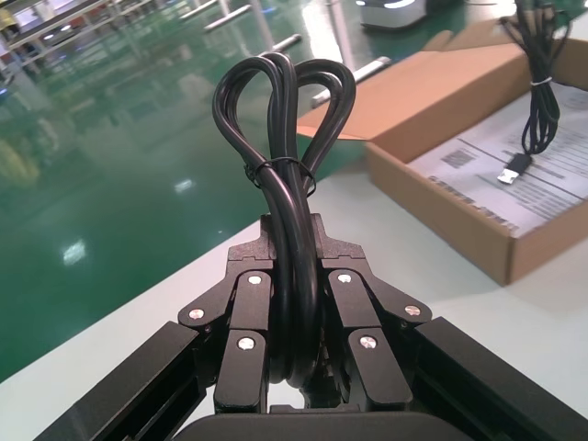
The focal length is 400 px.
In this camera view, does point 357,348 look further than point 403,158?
No

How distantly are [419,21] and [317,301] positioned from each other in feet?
8.045

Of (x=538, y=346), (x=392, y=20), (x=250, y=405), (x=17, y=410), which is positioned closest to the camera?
(x=250, y=405)

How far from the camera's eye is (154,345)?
93 millimetres

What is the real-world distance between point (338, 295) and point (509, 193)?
304mm

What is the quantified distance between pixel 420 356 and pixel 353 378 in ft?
0.070

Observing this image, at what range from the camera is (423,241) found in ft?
1.157

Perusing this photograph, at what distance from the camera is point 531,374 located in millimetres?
251

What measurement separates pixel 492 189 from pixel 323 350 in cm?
29.9

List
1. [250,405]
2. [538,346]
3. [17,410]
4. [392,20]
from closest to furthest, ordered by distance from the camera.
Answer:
[250,405] < [538,346] < [17,410] < [392,20]

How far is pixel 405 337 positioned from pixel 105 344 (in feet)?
1.204

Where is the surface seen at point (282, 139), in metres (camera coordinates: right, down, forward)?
(-0.005, -0.032, 0.157)

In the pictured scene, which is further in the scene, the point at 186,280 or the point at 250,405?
the point at 186,280

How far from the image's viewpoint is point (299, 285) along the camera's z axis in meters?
0.129

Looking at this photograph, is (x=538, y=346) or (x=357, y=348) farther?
(x=538, y=346)

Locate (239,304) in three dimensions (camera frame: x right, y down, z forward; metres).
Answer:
(-0.015, 0.023, 0.108)

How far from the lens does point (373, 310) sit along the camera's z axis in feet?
0.353

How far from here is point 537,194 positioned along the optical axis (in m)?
0.349

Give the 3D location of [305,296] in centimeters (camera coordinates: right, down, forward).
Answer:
(0.3, 2.4, 12.7)

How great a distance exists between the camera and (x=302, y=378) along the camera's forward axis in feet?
0.430

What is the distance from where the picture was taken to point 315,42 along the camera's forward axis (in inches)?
98.44

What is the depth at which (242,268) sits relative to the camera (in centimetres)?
13.1
